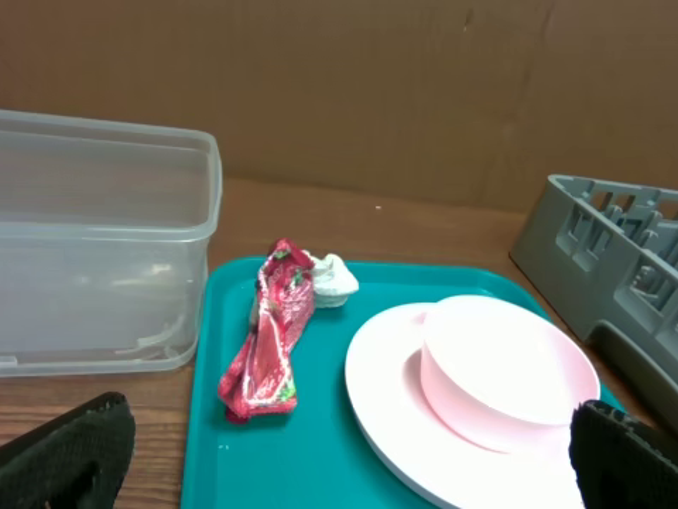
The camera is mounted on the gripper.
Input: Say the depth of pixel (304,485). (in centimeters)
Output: Depth: 25.6 centimeters.
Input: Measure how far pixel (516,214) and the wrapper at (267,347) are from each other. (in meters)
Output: Just about 0.496 meters.
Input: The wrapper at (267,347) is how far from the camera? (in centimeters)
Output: Its depth is about 30.3 centimeters.
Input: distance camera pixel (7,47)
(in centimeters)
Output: Around 51.6 centimeters.
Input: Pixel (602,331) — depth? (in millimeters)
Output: Pixel (602,331) sits about 408 millimeters away.
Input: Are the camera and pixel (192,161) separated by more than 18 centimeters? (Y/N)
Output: Y
